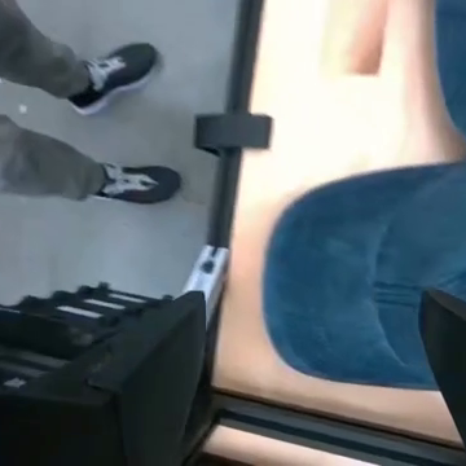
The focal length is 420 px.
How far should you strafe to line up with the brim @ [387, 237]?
right by 62 millimetres
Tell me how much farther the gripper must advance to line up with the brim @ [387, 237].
146 millimetres
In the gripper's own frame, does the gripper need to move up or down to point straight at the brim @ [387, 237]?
down
